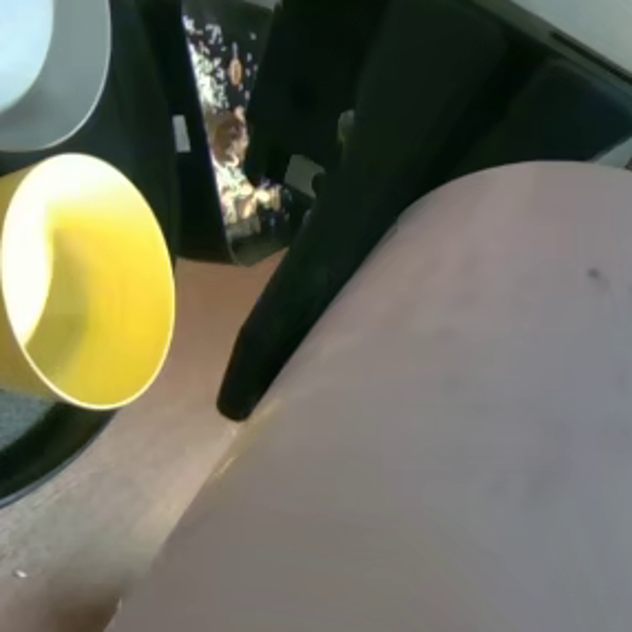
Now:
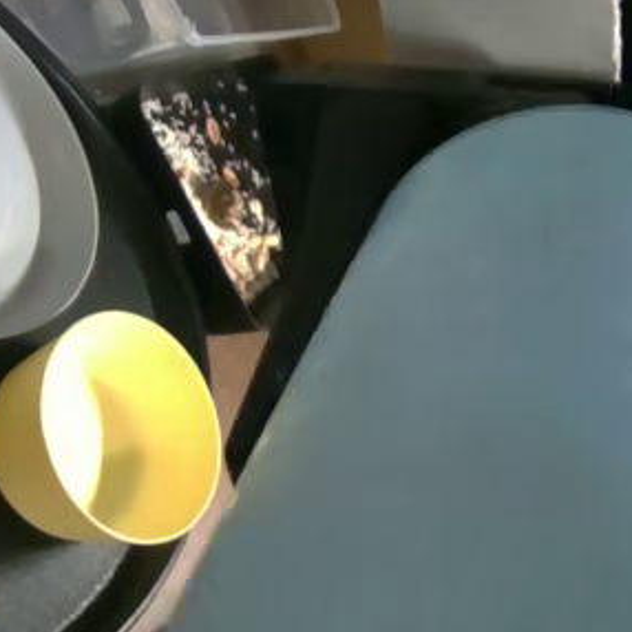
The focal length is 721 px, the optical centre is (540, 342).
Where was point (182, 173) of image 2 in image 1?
[199, 91]
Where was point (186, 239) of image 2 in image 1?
[186, 149]
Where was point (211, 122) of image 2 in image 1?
[235, 64]
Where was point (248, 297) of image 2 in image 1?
[230, 234]
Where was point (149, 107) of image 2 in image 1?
[184, 22]
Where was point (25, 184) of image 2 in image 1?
[45, 26]
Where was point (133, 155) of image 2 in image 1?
[157, 50]
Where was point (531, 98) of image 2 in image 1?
moved
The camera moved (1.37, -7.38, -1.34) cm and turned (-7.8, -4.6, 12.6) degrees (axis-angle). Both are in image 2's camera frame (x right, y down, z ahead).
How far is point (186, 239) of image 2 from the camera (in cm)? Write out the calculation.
Same point in image 1: (186, 149)
Lens distortion: small
Without the rotation = (186, 149) rotated by (7.8, 4.6, -12.6) degrees = (199, 127)
Parallax in y = 127 - 239 = -112 px
Pixels from centre = 127 - 342 = -215 px
Depth = (focal length × move down - pixels from centre × move ahead) / parallax = (721 × (-7.38) - (-215) × (-1.34)) / (-112) = (-5320.98 - 288.1) / (-112) = -5609.08 / (-112) = 50.1 cm
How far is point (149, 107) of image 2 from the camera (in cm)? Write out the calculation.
Same point in image 1: (184, 22)
Lens distortion: small
Without the rotation = (184, 22) rotated by (7.8, 4.6, -12.6) degrees = (161, -3)
Parallax in y = -3 - 107 = -110 px
Pixels from centre = -3 - 342 = -345 px
Depth = (focal length × move down - pixels from centre × move ahead) / parallax = (721 × (-7.38) - (-345) × (-1.34)) / (-110) = (-5320.98 - 462.3) / (-110) = -5783.28 / (-110) = 52.6 cm
